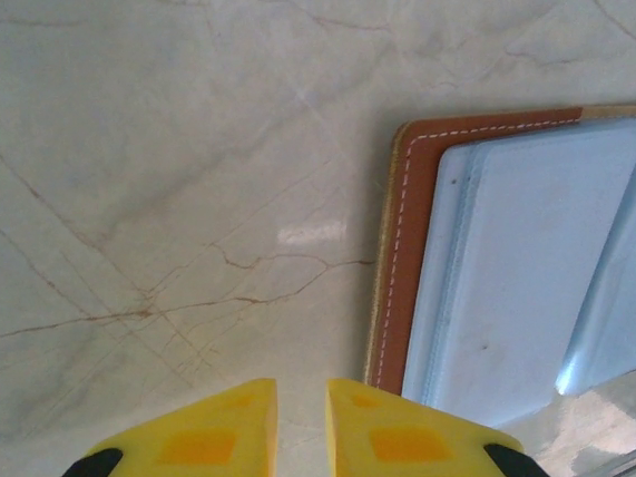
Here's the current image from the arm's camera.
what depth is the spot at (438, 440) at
Measured from the camera, the spot at (438, 440) is 2.7 in away.
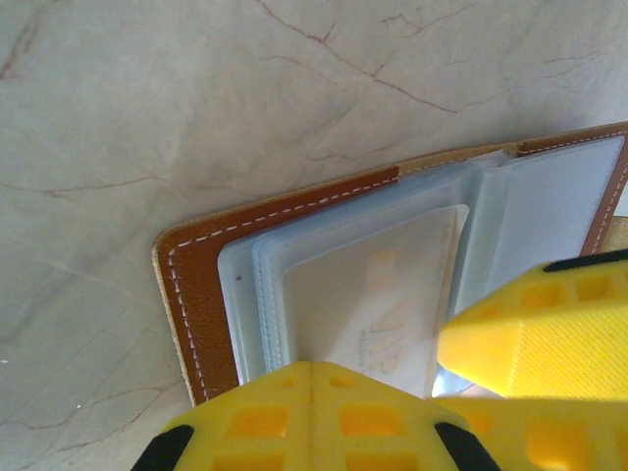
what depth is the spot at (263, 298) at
Measured from the camera, the spot at (263, 298) is 3.3 in away.
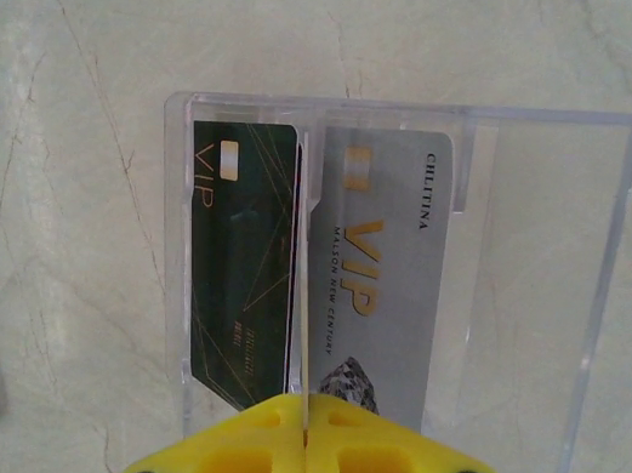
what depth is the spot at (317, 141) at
Measured from the camera, the spot at (317, 141) is 4.5 in away.
